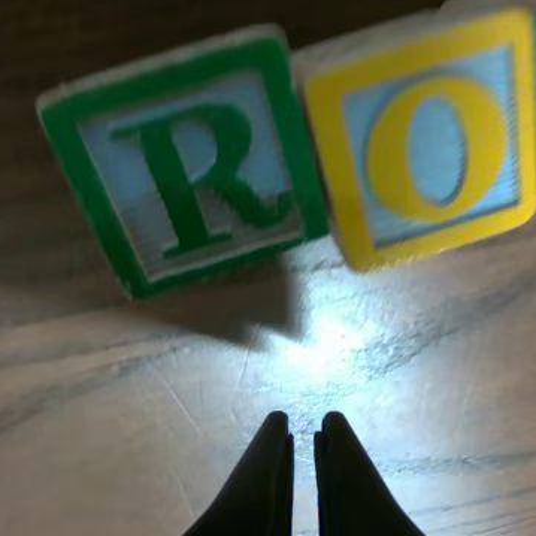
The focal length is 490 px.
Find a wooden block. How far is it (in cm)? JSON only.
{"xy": [179, 135], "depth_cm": 5.9}
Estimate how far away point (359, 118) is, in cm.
6.1
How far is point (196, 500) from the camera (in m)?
0.129
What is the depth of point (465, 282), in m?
0.111
